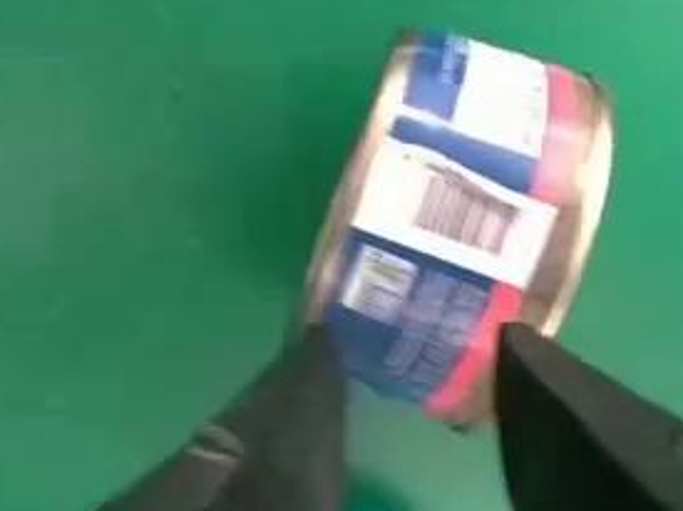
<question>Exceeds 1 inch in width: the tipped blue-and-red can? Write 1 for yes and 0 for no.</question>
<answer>1</answer>
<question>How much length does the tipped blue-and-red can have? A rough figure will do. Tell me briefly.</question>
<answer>It measures roughly 2 inches.</answer>
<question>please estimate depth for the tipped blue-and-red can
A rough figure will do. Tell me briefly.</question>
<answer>Approximately 5 inches.</answer>
